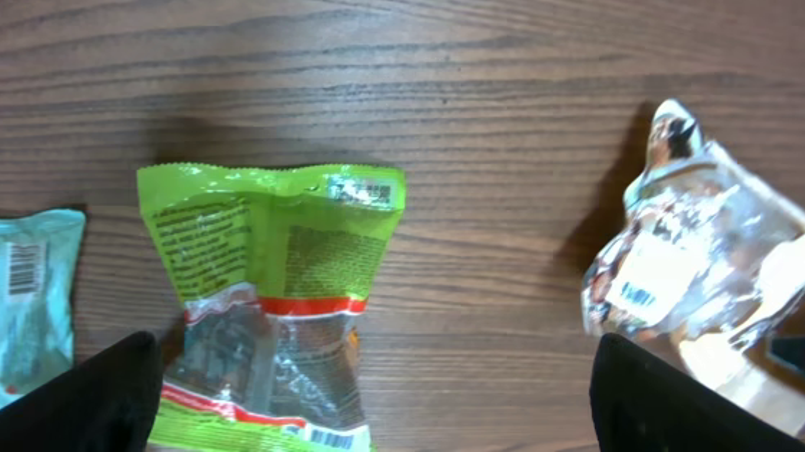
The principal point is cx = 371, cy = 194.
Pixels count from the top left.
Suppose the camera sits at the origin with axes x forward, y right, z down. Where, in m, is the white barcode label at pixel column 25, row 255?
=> (0.228, -0.170, 0.030)
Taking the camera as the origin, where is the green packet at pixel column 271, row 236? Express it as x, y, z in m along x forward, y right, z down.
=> (0.242, -0.051, 0.022)
